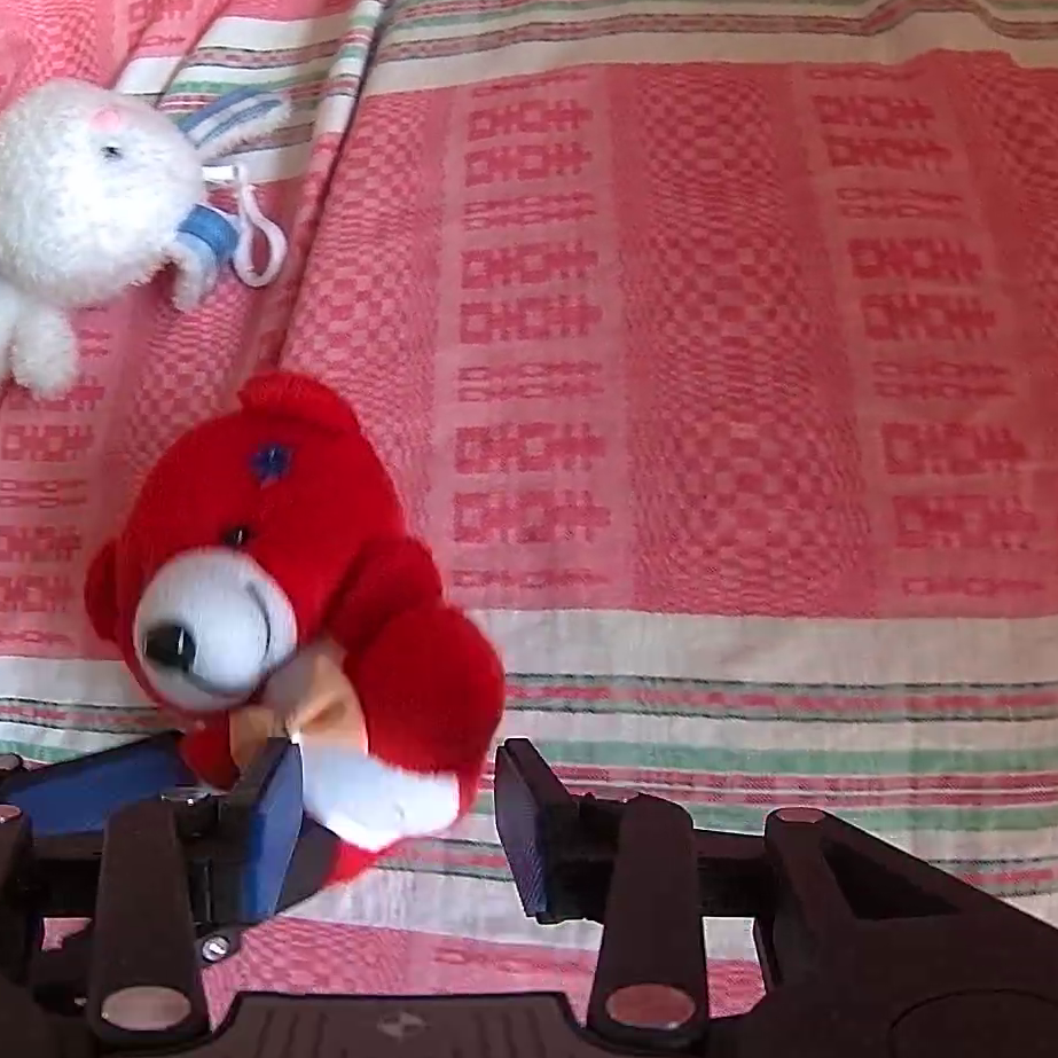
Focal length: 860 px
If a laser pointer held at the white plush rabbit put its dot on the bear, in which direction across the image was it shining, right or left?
Right.
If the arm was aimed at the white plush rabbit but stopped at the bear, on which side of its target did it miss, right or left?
Right.
